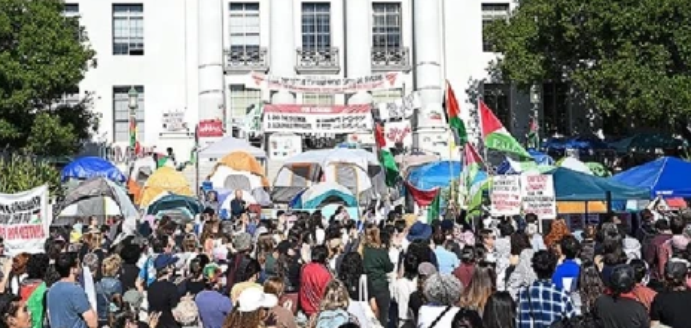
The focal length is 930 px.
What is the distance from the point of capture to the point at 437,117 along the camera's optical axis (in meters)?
39.7

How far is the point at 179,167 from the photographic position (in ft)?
121

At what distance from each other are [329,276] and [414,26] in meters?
31.9

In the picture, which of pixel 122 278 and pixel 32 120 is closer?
pixel 122 278

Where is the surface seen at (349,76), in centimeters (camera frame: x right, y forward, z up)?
(15, 3987, 371)

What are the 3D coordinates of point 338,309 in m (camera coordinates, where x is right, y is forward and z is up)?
(-0.06, 8.13, -1.25)

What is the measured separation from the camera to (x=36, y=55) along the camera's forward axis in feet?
106

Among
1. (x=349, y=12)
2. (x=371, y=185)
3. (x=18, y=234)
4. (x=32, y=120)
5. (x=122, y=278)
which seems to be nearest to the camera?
(x=122, y=278)

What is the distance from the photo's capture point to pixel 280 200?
27.0 meters

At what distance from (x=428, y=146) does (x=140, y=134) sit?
489 inches

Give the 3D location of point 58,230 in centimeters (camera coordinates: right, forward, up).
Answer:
(-538, 1728, -125)

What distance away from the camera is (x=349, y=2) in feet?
131

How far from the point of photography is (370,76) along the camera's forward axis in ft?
122

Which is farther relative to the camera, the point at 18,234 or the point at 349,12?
the point at 349,12

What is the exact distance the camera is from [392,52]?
137 feet

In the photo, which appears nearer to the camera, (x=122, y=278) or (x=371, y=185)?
(x=122, y=278)

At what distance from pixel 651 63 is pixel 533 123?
7116mm

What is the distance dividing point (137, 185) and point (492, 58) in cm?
2081

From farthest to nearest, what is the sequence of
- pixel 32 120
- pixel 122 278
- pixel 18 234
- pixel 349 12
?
pixel 349 12 → pixel 32 120 → pixel 18 234 → pixel 122 278

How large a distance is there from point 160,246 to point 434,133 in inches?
1053

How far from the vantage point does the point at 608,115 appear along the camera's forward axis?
123ft

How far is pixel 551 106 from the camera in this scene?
43512 mm

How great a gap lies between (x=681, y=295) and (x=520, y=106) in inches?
1381
